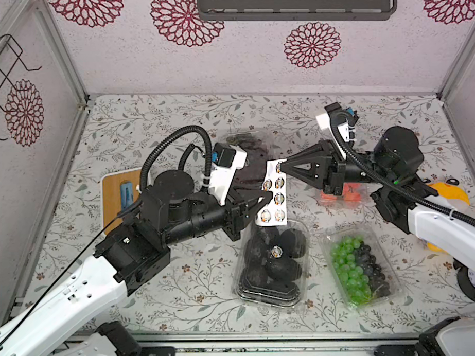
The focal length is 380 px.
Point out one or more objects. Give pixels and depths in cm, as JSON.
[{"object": "clear box green grapes blueberries", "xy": [364, 272], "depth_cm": 83.2}]
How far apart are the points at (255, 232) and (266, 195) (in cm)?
25.1
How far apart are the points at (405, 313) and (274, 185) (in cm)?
44.5
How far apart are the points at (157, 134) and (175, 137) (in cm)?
66.5
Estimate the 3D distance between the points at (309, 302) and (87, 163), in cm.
69.1
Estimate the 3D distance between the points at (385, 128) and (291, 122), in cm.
28.4
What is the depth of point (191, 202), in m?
0.55
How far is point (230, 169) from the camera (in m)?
0.60
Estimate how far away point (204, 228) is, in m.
0.59
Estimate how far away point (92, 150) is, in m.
1.10
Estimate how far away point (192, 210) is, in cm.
59.0
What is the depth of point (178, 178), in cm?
54.2
